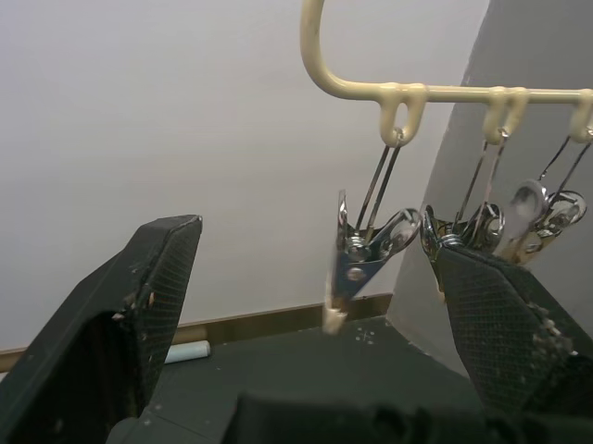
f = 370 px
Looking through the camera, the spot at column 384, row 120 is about 186 millimeters away.
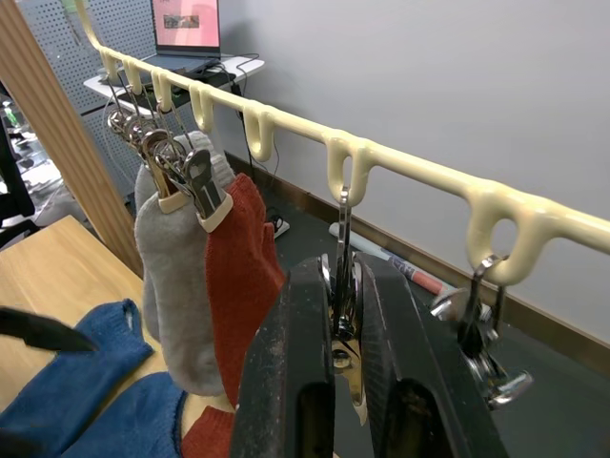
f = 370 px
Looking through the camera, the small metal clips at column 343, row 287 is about 94 millimeters away.
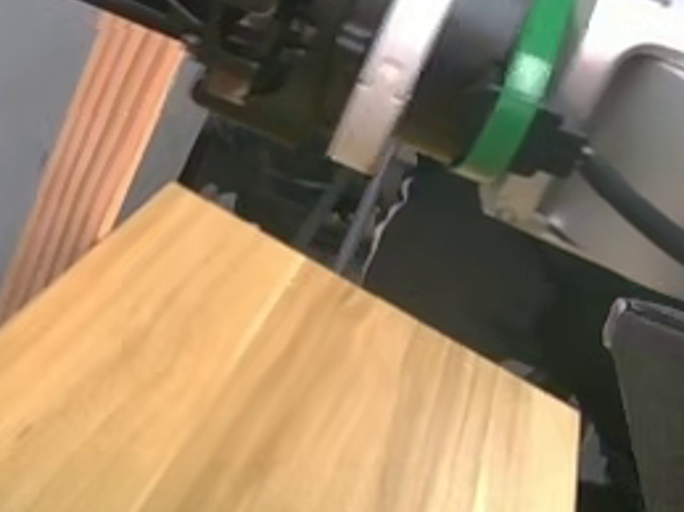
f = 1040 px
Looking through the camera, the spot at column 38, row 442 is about 455 millimeters away.
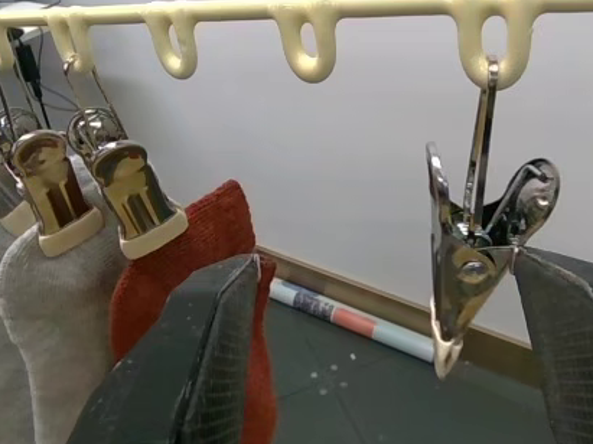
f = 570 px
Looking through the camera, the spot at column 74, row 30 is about 170 millimeters away.
